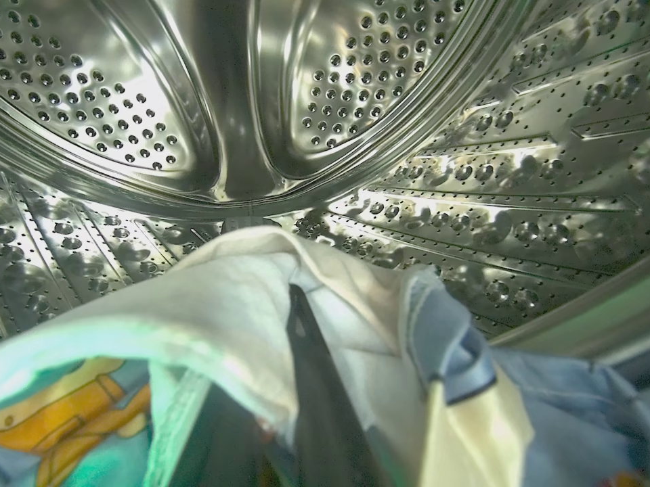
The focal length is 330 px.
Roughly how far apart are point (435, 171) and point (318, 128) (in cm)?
12.3

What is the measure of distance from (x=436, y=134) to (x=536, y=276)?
6.56 inches

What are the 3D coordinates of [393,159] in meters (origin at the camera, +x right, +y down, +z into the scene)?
(0.069, -0.086, 0.353)

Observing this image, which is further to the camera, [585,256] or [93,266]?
[93,266]

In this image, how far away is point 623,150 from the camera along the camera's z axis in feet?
0.666

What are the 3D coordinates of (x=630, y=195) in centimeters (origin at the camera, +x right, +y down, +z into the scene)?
(16.7, -2.6, 19.6)

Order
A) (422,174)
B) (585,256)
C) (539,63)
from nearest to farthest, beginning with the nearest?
(585,256) < (539,63) < (422,174)

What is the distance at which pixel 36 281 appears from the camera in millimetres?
237

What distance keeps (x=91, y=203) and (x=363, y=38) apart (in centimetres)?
30.5

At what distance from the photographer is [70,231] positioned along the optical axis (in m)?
0.282

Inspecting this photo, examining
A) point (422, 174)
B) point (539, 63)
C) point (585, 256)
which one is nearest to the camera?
point (585, 256)

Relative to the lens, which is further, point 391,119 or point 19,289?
point 391,119

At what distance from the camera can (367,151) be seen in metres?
0.364

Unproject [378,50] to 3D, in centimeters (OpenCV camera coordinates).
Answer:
(4.8, -17.7, 30.8)

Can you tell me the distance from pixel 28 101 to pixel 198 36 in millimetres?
177

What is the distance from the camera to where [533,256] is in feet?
0.745

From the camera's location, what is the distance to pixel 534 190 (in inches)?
9.51

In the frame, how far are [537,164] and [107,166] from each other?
381 mm

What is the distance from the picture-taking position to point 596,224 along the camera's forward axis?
0.206 m

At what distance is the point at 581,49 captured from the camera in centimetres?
23.0

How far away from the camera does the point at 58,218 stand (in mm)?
283

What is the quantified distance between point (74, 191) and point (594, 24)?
1.448ft
